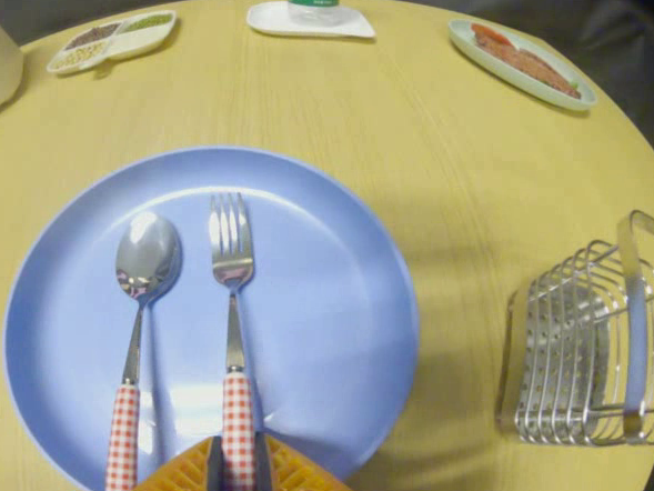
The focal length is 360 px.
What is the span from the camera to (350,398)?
15.6 cm

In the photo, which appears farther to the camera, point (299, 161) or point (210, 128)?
point (210, 128)

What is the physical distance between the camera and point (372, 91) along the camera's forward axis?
289mm

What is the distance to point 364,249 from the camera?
0.189 meters

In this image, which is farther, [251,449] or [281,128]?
[281,128]

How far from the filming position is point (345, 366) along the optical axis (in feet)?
0.542

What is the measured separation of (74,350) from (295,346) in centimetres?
11.6

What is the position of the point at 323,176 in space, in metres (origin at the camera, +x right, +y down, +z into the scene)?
(-0.001, -0.042, 0.191)

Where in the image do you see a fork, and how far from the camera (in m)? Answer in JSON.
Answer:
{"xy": [233, 318], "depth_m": 0.166}

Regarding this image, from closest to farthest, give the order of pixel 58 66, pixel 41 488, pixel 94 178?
pixel 41 488 → pixel 94 178 → pixel 58 66

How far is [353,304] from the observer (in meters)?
0.181

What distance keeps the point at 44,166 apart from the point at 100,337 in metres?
0.177

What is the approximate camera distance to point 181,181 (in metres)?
0.199

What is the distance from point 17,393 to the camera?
0.359 ft

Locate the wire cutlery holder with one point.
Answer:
(596, 347)

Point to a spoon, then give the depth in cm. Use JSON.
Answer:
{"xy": [138, 331], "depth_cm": 15.4}

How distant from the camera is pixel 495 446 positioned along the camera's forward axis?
0.159m

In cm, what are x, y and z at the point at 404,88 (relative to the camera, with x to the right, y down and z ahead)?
(7.8, -16.4, 29.9)

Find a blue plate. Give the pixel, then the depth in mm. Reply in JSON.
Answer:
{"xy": [324, 331], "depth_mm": 173}

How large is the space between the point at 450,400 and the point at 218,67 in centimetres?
35.0

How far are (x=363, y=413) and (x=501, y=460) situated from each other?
0.100 m
